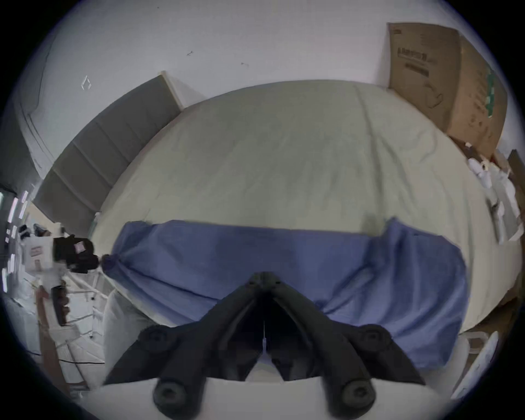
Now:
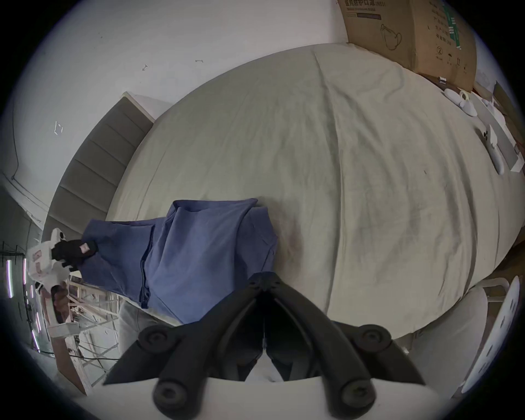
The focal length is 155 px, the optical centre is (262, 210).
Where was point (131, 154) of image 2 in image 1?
[151, 136]
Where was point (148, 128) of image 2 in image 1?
[175, 114]
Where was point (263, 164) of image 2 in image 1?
[312, 199]
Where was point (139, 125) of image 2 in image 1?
[167, 109]
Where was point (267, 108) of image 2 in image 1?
[316, 139]
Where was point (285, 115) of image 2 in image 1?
[335, 154]
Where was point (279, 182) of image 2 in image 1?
[328, 223]
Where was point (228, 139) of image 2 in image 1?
[274, 159]
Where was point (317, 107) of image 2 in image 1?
[365, 155]
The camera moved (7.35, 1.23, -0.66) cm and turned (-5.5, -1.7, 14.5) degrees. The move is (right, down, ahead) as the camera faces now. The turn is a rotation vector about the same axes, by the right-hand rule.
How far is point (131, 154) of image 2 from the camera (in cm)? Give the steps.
Same point in image 1: (151, 136)
Lens distortion: too large to triangulate
Depth ≈ 72.3 cm
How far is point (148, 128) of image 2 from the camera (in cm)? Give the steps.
Same point in image 1: (175, 114)
Lens distortion: too large to triangulate
Depth ≈ 85.4 cm
